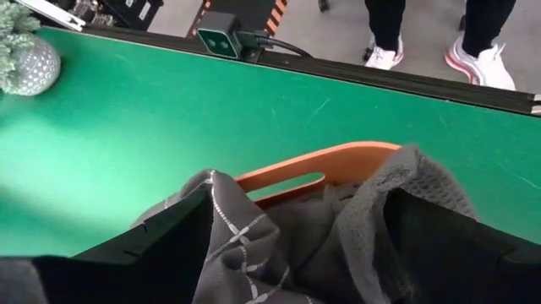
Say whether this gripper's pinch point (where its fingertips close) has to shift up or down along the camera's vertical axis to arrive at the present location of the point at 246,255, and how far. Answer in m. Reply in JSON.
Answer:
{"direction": "down", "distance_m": 0.029}

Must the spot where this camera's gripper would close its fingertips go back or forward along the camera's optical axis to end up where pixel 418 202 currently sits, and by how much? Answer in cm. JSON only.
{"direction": "back", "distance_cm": 2.1}

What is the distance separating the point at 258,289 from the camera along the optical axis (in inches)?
4.99

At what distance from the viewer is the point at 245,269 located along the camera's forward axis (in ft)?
0.424

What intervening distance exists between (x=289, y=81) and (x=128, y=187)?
0.783 feet

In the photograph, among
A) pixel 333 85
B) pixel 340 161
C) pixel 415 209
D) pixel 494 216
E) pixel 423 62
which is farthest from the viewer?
pixel 423 62

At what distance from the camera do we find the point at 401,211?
9.2 centimetres

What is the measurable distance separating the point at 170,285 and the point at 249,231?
0.064 metres

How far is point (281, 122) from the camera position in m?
0.308

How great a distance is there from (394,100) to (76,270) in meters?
0.292

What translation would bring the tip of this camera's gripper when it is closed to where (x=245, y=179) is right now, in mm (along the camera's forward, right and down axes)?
(48, -26, -5)

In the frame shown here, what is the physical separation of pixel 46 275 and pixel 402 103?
29.5cm

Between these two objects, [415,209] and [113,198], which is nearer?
[415,209]

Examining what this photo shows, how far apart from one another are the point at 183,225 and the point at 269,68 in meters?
0.287

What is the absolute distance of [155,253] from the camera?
6.3cm

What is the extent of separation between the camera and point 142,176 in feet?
1.114

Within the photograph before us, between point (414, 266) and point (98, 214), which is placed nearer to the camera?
point (414, 266)

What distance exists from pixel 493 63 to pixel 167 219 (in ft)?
4.071

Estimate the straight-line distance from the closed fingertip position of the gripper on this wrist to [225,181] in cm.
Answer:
4.6

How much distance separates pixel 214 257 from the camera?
12.8 cm

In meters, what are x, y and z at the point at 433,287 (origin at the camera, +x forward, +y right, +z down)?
(0.078, 0.046, 0.038)

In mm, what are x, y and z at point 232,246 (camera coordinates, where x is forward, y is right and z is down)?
(130, -19, 43)

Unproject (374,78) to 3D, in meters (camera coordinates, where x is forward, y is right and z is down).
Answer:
(0.292, 0.109, -0.082)

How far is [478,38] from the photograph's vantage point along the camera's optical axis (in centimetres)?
88.8

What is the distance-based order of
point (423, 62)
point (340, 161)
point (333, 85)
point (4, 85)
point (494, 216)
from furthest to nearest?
point (423, 62) > point (4, 85) > point (333, 85) > point (494, 216) > point (340, 161)

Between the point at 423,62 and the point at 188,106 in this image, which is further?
the point at 423,62

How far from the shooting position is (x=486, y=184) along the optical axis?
9.16 inches
